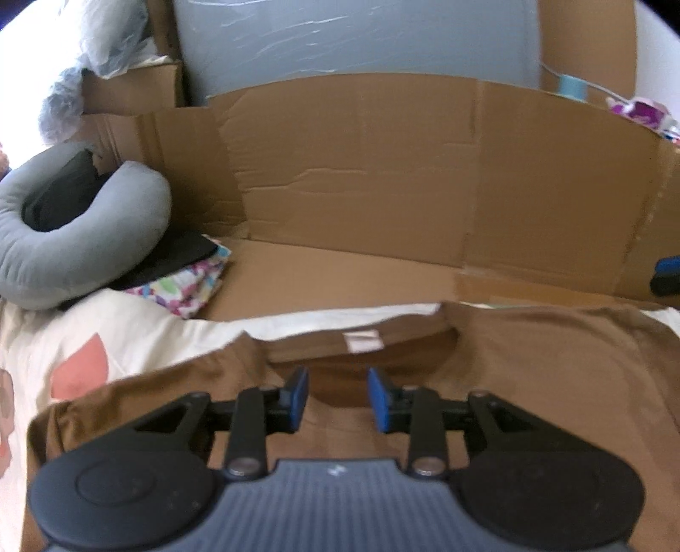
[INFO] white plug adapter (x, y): Not in this picture.
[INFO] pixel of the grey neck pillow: (85, 238)
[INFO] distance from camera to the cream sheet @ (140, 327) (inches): 9.9
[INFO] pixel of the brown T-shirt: (531, 361)
